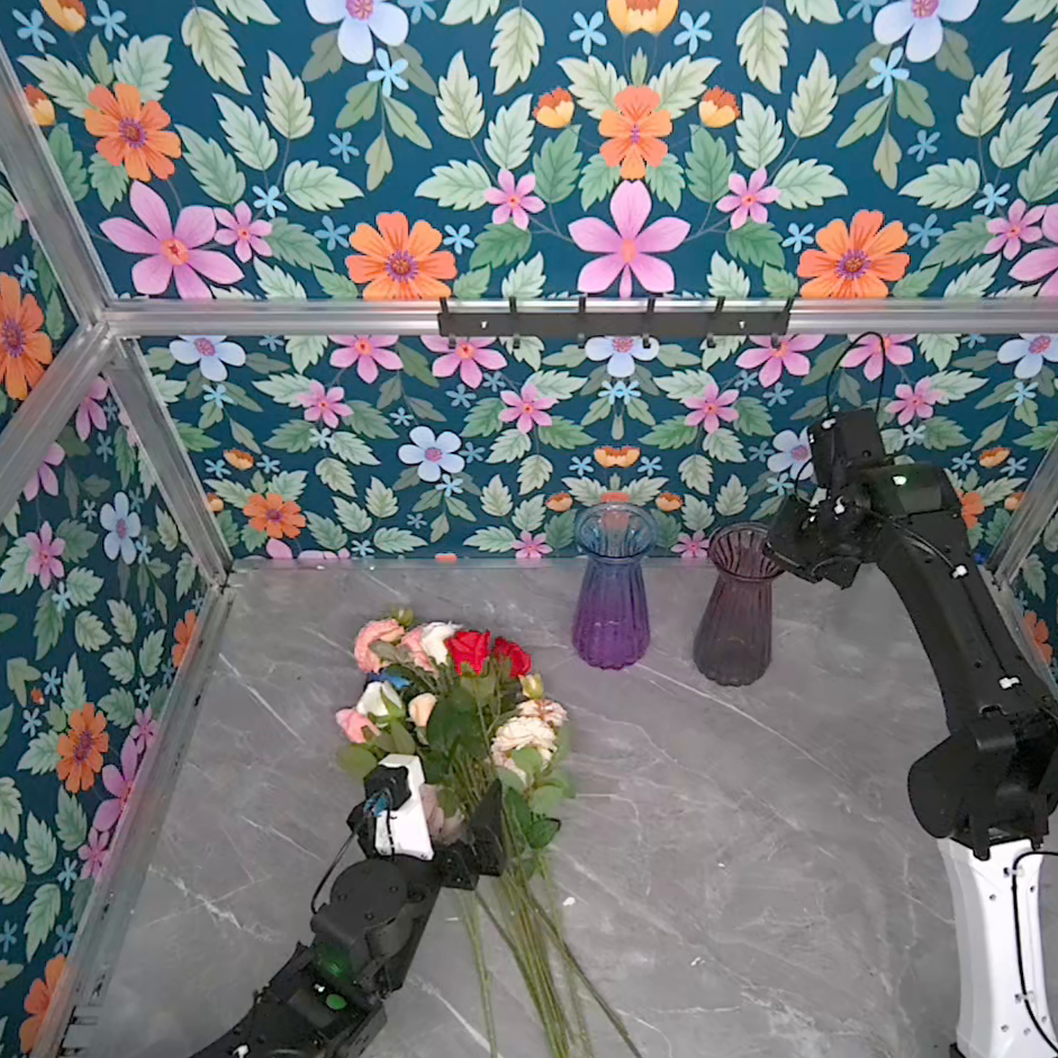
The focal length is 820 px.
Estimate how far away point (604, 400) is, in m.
1.055
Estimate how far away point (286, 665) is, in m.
1.107
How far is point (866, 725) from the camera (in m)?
1.062
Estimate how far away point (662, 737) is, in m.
1.040
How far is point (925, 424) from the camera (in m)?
1.081
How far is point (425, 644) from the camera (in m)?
0.998
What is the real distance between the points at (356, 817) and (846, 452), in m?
0.558
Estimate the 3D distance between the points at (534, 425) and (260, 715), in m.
0.519
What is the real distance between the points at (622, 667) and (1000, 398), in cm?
59.2
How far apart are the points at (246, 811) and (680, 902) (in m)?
0.517
